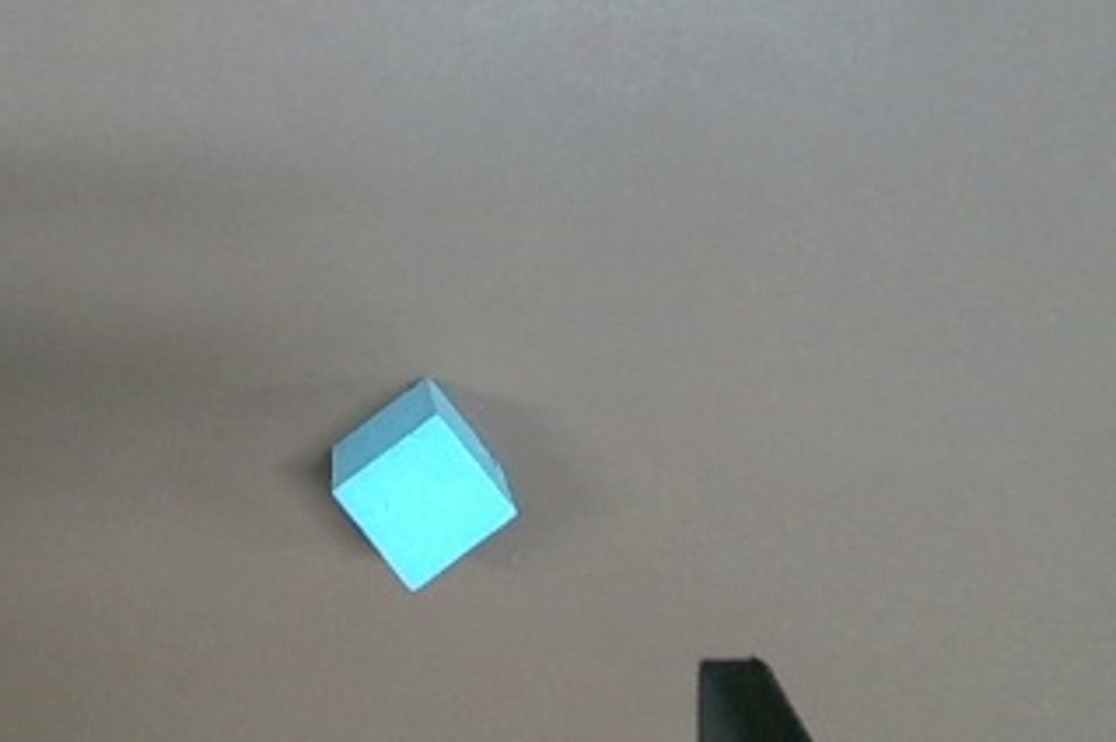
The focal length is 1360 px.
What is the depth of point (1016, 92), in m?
0.633
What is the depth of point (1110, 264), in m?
0.644
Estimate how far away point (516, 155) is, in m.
0.631
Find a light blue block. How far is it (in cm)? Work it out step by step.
Location: (421, 481)
Edge pixels: (372, 421), (468, 549)
Apparent span = sqrt((468 - 372)^2 + (549 - 421)^2) = 160 px
True span: about 7.1 cm
Distance = focal length * true span / apparent span = 1360 * 7.1 / 160 = 60.4 cm
